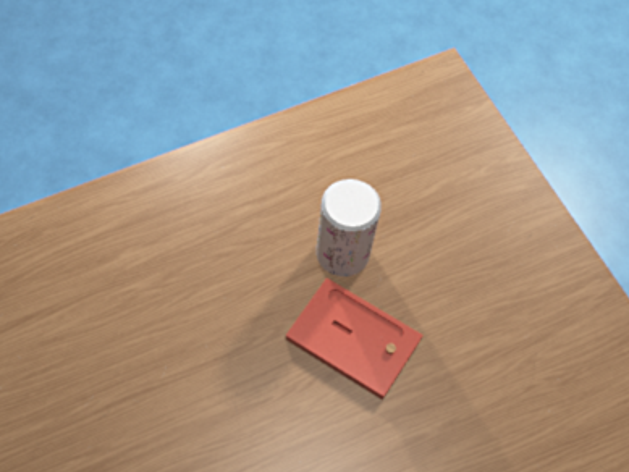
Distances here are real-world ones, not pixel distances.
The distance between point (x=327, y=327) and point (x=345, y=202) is 15.0 cm.
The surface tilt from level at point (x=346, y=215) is 1 degree.
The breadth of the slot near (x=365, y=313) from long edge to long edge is 1.7 cm.
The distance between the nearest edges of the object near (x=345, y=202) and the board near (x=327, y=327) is 1.2 cm.
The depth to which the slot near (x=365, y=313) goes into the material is 0.3 cm.
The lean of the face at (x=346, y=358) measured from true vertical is 90 degrees.
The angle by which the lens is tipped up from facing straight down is 29 degrees.
